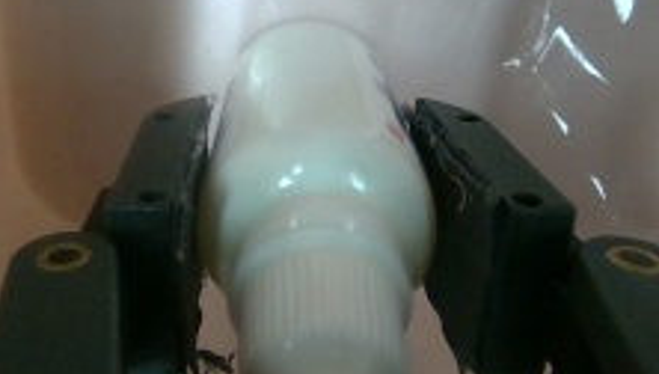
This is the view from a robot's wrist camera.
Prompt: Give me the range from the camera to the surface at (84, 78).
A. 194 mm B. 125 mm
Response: B

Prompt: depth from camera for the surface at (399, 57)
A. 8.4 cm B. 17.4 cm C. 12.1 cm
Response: C

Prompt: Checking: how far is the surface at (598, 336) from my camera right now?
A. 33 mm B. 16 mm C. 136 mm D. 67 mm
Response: D

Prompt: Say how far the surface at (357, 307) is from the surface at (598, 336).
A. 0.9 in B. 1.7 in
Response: A

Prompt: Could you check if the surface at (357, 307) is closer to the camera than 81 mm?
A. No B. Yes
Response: B

